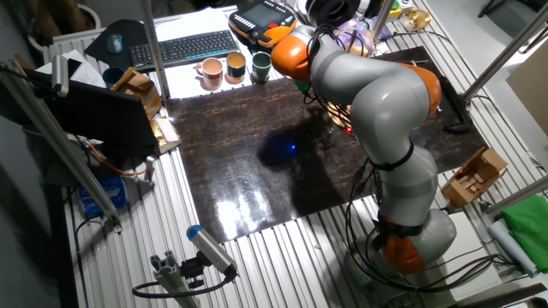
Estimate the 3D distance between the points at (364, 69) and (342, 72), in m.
0.051
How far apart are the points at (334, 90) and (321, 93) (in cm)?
5.2
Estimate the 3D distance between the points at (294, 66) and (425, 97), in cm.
40.3
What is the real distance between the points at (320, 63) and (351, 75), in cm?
9.5
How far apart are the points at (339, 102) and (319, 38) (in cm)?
20.7
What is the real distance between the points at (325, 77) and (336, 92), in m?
0.048
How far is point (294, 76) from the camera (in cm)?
113.3
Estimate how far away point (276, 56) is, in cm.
110.6
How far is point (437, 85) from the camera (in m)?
0.848
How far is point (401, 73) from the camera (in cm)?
84.6
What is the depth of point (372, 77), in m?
0.919
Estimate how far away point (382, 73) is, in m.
0.901
